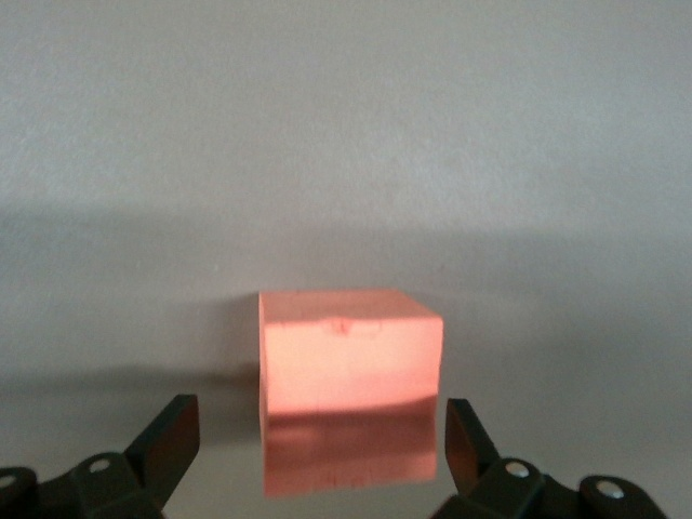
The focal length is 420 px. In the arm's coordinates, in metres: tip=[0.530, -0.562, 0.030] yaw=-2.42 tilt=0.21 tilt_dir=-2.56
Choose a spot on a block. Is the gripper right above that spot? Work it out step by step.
Block: at (349, 357)
Where the gripper would land: (323, 422)
Offset right in the picture ≈ 0.006 m
Offset up in the picture ≈ 0.036 m
Picture right, in the arm's axes = (cos(yaw), sin(yaw)) = (cos(-2.42), sin(-2.42)) = (-0.751, -0.661)
Picture up, in the arm's axes = (-sin(yaw), cos(yaw)) = (0.661, -0.751)
Move = offset right × picture right + offset up × picture up = 0.006 × (-0.751, -0.661) + 0.036 × (0.661, -0.751) = (0.019, -0.031) m
Goal = tip + move = (0.530, -0.562) + (0.019, -0.031) = (0.549, -0.593) m
Length of the move = √(0.019² + (-0.031)²) = 0.036 m
Lined up (within 0.02 m)? 0.036 ≥ 0.02, so no
